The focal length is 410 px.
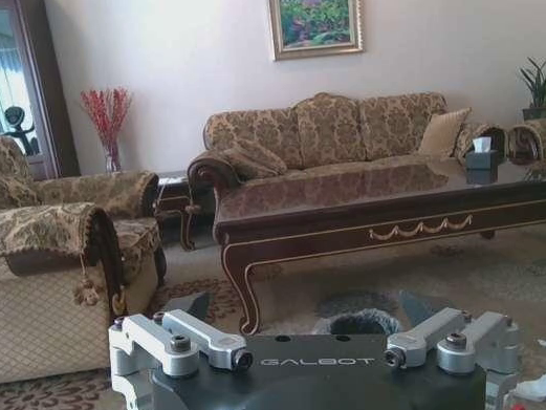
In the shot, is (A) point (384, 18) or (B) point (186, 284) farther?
(A) point (384, 18)

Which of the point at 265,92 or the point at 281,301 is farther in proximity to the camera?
the point at 265,92

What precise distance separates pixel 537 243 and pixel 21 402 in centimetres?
261.6

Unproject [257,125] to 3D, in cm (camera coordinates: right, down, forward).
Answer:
(-12.5, -64.8, 336.5)

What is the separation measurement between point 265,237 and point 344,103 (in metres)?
2.143

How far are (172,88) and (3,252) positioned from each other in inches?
100.21

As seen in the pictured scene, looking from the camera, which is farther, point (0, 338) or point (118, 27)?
point (118, 27)

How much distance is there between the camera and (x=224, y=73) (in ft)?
11.668

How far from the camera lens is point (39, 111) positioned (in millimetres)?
3085

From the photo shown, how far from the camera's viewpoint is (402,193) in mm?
1721

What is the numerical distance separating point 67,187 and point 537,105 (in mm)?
3824

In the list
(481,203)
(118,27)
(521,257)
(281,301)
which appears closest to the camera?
(481,203)

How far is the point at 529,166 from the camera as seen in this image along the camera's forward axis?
6.628 feet

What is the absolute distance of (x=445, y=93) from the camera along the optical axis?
374.2cm

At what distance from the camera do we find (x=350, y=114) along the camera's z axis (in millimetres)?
3439

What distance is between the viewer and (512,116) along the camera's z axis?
379.5cm

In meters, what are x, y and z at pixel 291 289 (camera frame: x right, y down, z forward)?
(0.099, 0.439, 2.137)

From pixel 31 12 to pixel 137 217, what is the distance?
2057 mm

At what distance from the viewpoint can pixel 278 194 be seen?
2.037m

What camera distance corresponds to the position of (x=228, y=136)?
333.7 cm

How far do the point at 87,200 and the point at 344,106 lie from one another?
220.8 centimetres

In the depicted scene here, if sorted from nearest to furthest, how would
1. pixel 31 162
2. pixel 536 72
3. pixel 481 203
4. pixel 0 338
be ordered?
1. pixel 0 338
2. pixel 481 203
3. pixel 31 162
4. pixel 536 72

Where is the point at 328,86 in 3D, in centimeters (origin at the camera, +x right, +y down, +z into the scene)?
(49.5, -105.1, 365.1)
